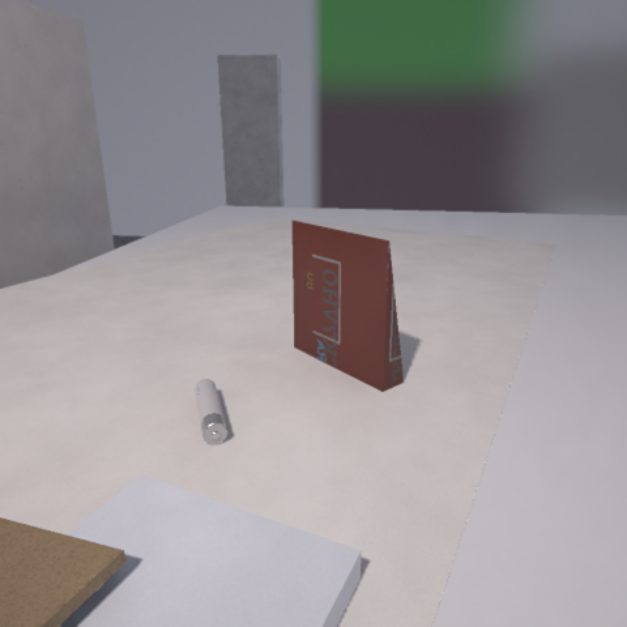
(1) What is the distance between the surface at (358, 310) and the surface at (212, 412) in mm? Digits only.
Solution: 90
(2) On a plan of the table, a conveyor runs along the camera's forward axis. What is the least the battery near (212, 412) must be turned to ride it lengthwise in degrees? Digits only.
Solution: 17
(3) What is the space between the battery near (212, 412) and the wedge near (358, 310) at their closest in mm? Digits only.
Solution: 67
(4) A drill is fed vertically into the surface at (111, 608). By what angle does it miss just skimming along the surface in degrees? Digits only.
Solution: 90
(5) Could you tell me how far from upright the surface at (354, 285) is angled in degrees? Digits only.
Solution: 0
